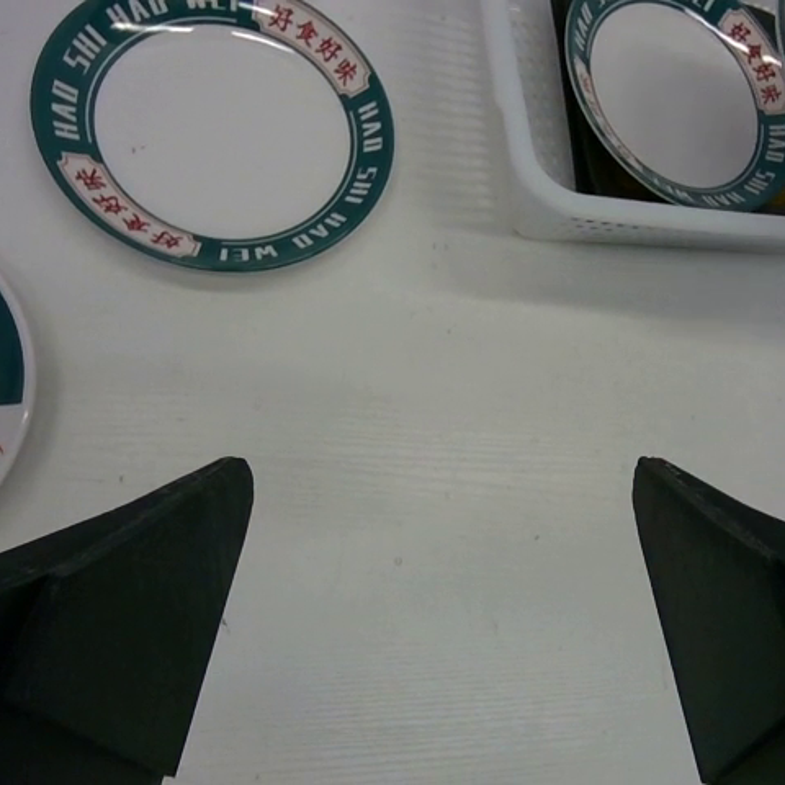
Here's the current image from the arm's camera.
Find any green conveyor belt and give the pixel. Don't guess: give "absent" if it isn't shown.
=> absent
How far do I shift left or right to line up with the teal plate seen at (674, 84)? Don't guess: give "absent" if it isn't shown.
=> 161 mm right.
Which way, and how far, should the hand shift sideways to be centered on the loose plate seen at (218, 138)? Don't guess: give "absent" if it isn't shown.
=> 141 mm left.
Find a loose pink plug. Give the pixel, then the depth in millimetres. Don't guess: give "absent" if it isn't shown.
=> absent
